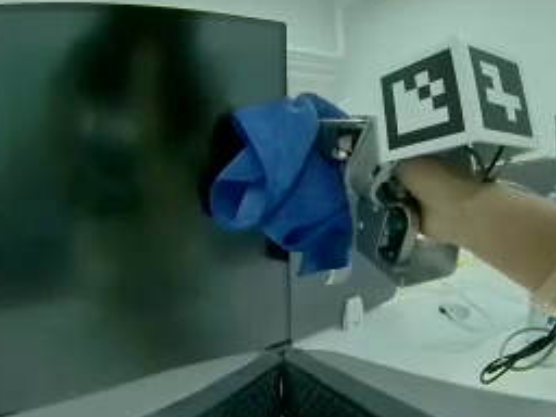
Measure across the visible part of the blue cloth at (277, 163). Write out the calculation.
Physical size ≈ 12.8 cm
Edges: (273, 103), (284, 246)
Size in the image = √((284 - 273)² + (246 - 103)²) = 143 px
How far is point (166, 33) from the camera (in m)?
0.245
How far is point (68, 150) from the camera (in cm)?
22.2
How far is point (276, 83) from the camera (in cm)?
30.3
